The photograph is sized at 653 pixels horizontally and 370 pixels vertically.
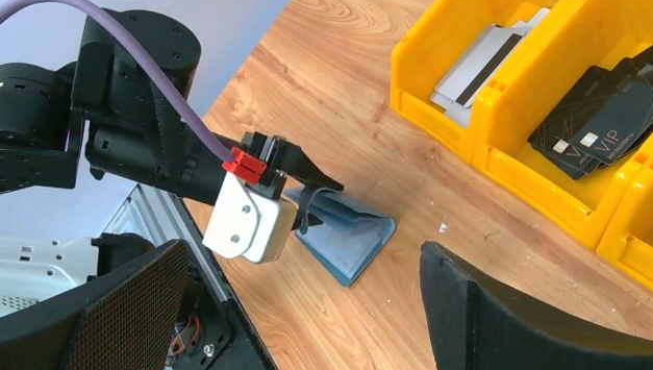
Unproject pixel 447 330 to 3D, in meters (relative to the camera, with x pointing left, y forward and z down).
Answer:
(-0.032, 0.116, 0.038)

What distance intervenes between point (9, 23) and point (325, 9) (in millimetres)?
430

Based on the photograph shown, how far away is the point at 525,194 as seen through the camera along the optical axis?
1.160 ft

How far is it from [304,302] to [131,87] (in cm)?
29.6

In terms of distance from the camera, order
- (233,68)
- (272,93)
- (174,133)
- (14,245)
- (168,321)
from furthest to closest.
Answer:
(233,68)
(272,93)
(14,245)
(174,133)
(168,321)

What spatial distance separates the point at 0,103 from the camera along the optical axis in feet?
0.914

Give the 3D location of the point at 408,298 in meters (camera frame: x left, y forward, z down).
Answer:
(-0.076, 0.413, 0.105)

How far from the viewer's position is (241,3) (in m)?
0.736

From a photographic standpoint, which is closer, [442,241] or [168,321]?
[168,321]

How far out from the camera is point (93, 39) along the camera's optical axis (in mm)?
257

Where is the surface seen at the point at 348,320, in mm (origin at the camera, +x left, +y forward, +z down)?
(-22, 441, 134)

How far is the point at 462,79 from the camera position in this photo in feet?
1.499

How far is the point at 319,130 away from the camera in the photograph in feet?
1.878

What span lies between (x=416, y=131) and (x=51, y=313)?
433 millimetres

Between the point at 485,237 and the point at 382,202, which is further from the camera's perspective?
the point at 382,202

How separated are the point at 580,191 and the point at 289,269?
1.001ft

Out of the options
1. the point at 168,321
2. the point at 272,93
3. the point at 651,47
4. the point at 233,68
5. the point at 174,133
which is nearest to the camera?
the point at 168,321

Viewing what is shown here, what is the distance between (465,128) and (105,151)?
0.954ft

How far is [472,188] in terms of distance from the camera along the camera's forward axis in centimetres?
41.8

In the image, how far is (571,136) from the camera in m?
0.367

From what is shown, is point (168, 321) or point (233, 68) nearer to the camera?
point (168, 321)

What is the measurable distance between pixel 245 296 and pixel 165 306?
428 millimetres

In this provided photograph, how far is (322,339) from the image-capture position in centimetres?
45.2
